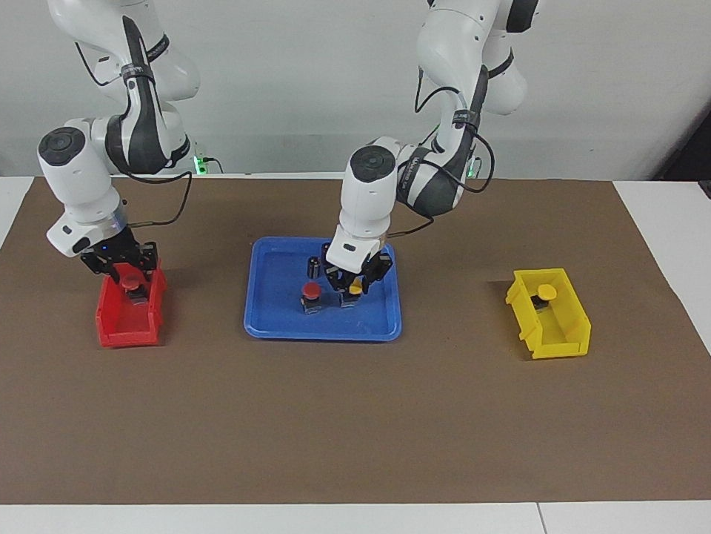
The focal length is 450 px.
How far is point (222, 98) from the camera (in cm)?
174.3
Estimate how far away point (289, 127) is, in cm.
186.2
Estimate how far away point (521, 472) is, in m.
0.816
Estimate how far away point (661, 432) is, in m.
0.866
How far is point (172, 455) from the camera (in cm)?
82.8
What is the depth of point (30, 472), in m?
0.807
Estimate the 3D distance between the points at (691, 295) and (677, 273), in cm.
6.4
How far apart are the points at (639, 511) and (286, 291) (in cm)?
76.5
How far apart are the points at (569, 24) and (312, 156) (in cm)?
103.7
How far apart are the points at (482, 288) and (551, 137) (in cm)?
125.4
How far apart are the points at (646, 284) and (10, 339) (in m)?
1.422
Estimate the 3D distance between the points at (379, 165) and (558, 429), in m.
0.617
